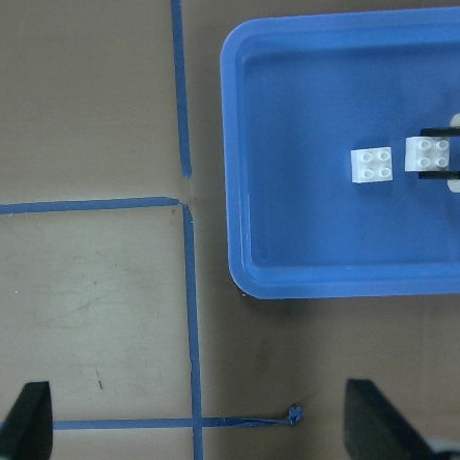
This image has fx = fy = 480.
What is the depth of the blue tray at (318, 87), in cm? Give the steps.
True size ≈ 26.5 cm
Edges: (355, 13), (364, 294)
Apparent size = √((364 − 355)² + (294 − 13)²) = 281 px
Depth = focal length × true size ÷ apparent size = 480 × 26.5 ÷ 281 = 45.3 cm
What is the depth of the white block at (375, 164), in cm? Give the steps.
True size ≈ 3.6 cm
Edges: (351, 166), (390, 163)
Apparent size = √((390 − 351)² + (166 − 163)²) = 39 px
Depth = focal length × true size ÷ apparent size = 480 × 3.6 ÷ 39 = 44.3 cm
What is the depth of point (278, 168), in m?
0.49
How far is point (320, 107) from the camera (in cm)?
48.2
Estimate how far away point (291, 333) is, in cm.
50.5
